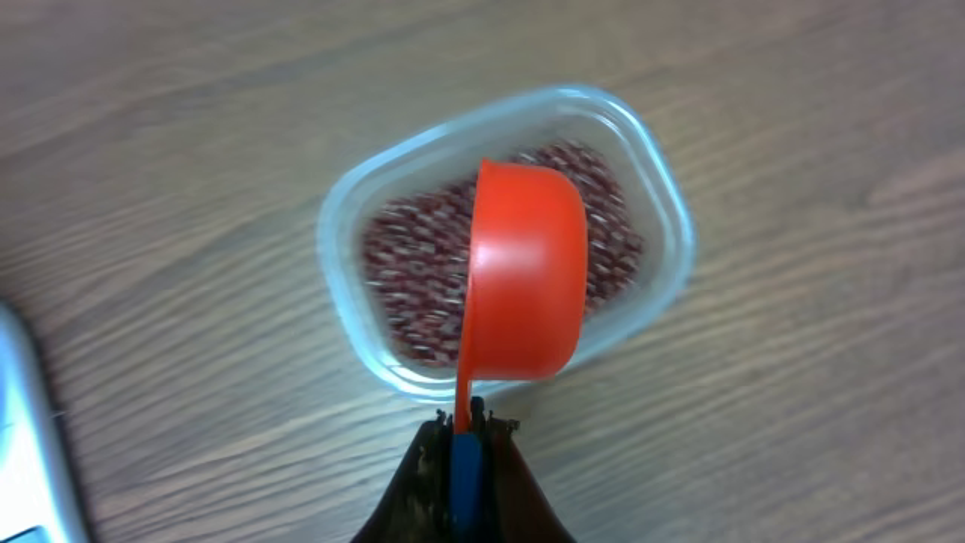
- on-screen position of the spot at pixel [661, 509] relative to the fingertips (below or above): below
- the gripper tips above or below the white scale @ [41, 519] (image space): above
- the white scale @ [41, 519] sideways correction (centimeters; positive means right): -22.0
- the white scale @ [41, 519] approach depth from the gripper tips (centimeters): 9.6
